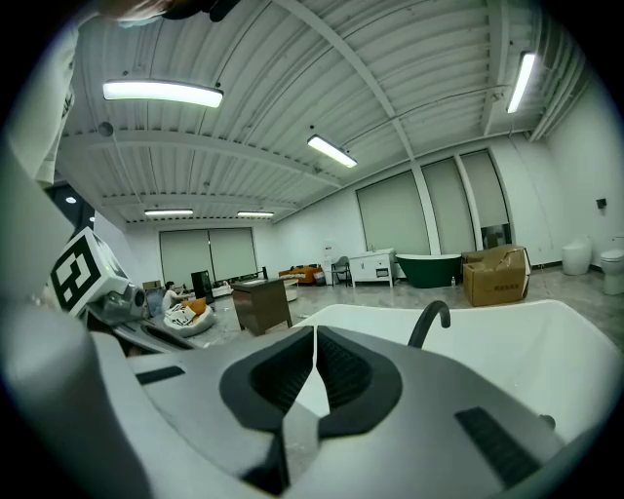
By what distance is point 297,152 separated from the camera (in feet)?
8.029

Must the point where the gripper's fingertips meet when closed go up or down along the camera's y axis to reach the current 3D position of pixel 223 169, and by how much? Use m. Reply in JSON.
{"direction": "up", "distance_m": 1.705}

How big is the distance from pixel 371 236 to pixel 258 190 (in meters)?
3.303

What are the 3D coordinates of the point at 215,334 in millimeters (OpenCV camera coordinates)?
(-1564, 1287, 1888)

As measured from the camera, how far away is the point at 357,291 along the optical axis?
3.209 m

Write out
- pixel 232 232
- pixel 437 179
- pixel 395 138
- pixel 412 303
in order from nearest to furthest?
pixel 412 303
pixel 395 138
pixel 437 179
pixel 232 232

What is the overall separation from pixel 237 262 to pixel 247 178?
3627mm

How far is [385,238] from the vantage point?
3.549 meters

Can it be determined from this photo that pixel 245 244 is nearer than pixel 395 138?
No

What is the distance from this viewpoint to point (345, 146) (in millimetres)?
2374

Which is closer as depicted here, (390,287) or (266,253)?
(390,287)

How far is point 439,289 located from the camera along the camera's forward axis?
6.932ft

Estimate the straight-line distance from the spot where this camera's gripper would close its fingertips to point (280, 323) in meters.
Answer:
1.916

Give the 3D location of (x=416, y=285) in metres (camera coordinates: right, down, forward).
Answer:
(2.004, 0.629, 2.542)

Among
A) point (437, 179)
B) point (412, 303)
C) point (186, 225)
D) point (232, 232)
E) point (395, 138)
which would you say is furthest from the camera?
point (232, 232)

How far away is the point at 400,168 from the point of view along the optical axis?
303.7 centimetres

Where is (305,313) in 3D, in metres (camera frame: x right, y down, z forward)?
(-0.170, 1.068, 2.501)

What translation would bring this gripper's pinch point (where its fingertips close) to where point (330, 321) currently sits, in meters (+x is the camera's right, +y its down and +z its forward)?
(0.112, 0.430, 0.883)

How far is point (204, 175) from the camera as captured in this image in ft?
7.784

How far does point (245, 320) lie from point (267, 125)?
2.779 meters

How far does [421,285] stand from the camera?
244.9 centimetres

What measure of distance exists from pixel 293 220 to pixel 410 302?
4866 millimetres

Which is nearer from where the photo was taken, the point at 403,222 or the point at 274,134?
the point at 274,134

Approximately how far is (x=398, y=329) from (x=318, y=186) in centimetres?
417.4

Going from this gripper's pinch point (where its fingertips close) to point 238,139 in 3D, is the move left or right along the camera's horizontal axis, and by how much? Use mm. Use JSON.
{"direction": "left", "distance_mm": 1175}

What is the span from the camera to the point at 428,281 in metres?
2.326

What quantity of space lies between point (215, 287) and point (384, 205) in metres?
6.019
